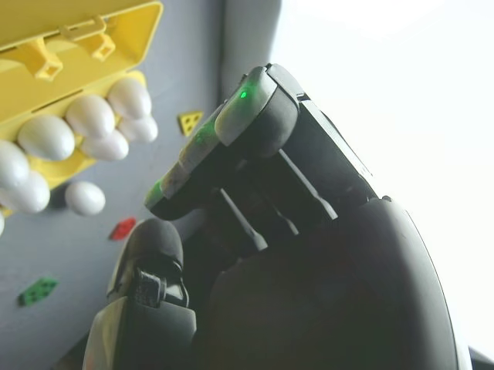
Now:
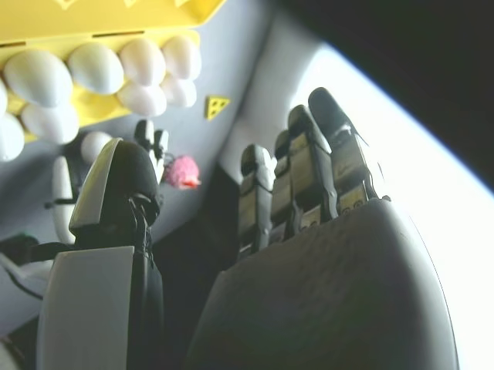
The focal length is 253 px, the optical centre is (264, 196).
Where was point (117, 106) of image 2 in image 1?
[84, 158]
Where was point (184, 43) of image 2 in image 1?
[128, 86]
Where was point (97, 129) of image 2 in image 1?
[74, 180]
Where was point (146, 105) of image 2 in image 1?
[109, 152]
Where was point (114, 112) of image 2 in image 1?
[83, 163]
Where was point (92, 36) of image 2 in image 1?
[32, 112]
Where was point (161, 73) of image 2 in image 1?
[112, 122]
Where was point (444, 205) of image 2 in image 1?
[437, 181]
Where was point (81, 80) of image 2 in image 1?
[35, 154]
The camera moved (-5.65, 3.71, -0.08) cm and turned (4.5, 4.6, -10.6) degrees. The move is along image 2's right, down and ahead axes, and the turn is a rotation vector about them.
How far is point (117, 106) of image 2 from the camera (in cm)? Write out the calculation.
Same point in image 1: (84, 158)
Lens distortion: small
Without the rotation = (84, 158) rotated by (-4.5, -4.6, 10.6) degrees = (63, 141)
Parallax in x = 63 - 117 = -54 px
Pixels from centre = 63 - 264 = -201 px
Depth = (focal length * move right - pixels from centre * move ahead) / parallax = (253 * (-5.65) - (-201) * (-0.08)) / (-54) = (-1429.45 - 16.08) / (-54) = -1445.53 / (-54) = 26.8 cm
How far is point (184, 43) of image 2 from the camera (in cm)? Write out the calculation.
Same point in image 1: (128, 86)
Lens distortion: small
Without the rotation = (128, 86) rotated by (-4.5, -4.6, 10.6) degrees = (128, 80)
Parallax in x = 128 - 184 = -56 px
Pixels from centre = 128 - 264 = -136 px
Depth = (focal length * move right - pixels from centre * move ahead) / parallax = (253 * (-5.65) - (-136) * (-0.08)) / (-56) = (-1429.45 - 10.88) / (-56) = -1440.33 / (-56) = 25.7 cm
